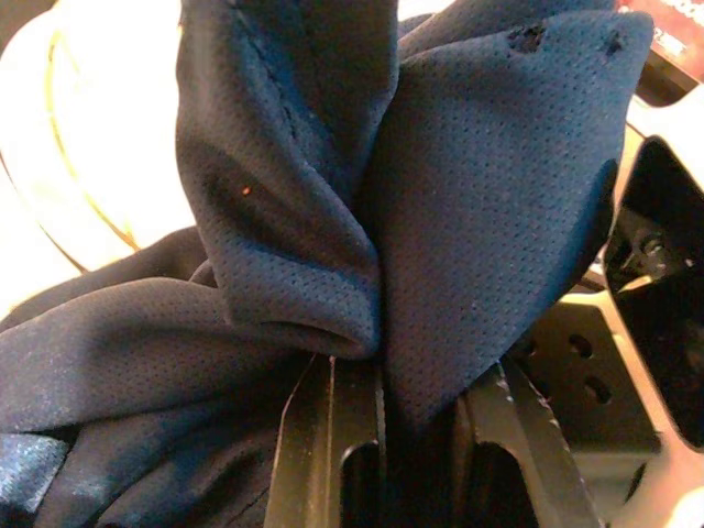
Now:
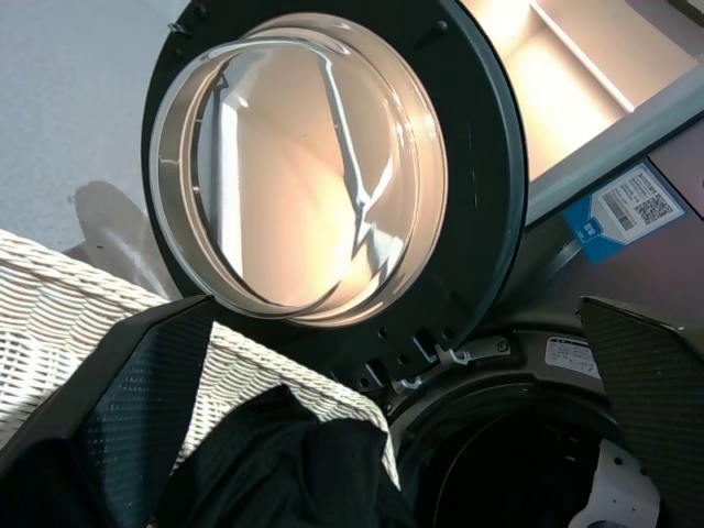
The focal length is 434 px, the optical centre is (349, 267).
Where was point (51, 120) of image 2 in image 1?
out of view
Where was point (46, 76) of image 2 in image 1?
out of view
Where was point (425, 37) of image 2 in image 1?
out of view
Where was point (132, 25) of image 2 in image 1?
out of view
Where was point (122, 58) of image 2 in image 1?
out of view
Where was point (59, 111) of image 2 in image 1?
out of view
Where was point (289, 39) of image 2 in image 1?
out of view
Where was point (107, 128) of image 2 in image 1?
out of view
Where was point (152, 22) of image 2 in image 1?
out of view
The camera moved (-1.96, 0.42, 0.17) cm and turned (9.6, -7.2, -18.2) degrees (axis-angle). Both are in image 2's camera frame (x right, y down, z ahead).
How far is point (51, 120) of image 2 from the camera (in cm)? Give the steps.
Match in image 1: out of view, so can't triangulate
Estimated depth ≈ 74.9 cm
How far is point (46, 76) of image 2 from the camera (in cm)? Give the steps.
Match in image 1: out of view, so can't triangulate
Estimated depth ≈ 78.9 cm
